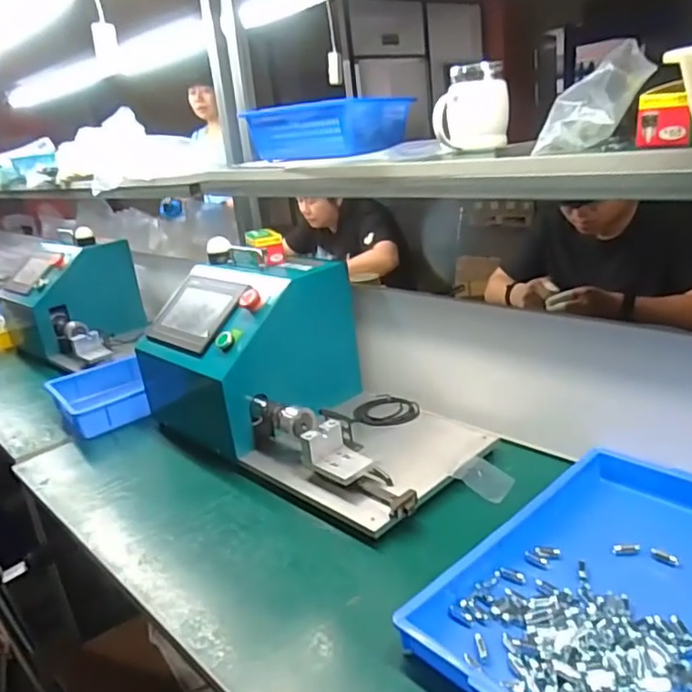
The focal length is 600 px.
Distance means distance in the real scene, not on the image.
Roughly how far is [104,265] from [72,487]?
803 mm

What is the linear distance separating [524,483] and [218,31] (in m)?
1.04

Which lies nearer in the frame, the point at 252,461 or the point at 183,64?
the point at 252,461

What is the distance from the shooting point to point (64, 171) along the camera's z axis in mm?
1768

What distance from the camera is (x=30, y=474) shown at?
1058 millimetres

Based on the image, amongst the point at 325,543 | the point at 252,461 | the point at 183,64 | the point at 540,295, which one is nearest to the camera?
the point at 325,543

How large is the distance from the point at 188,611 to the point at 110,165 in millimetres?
1386

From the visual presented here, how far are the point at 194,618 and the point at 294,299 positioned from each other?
0.51 m

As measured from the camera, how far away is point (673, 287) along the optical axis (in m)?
1.40

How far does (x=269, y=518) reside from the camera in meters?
0.85

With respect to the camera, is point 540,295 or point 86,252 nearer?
point 540,295

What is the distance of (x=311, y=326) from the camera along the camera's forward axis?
105.3cm

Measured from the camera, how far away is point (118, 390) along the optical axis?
4.497 ft

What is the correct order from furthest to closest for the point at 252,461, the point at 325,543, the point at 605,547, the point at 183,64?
the point at 183,64
the point at 252,461
the point at 325,543
the point at 605,547

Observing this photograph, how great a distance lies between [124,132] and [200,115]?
0.90 metres

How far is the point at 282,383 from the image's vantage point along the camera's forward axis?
1.04 m

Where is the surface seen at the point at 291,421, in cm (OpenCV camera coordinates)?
(-8.0, 11.1, 89.6)

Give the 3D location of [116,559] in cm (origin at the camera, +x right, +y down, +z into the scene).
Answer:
(-31.0, 28.8, 81.5)

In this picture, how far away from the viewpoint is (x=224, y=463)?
101.5 cm

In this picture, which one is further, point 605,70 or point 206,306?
point 206,306

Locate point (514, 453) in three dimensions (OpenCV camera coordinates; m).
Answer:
(0.261, 0.167, 0.935)

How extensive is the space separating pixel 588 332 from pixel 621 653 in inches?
19.39

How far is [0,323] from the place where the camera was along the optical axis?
5.999ft
